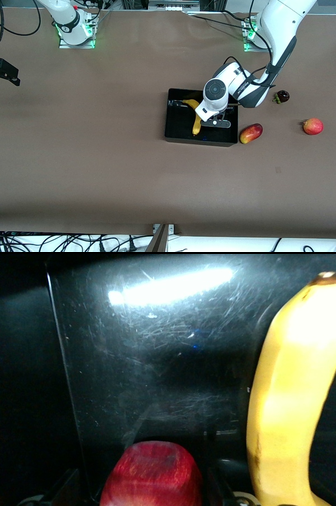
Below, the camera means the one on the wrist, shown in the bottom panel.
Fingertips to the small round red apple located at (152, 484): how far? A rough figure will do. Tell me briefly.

Straight-line range from the fingertips to the small round red apple located at (152, 484): 42 mm.

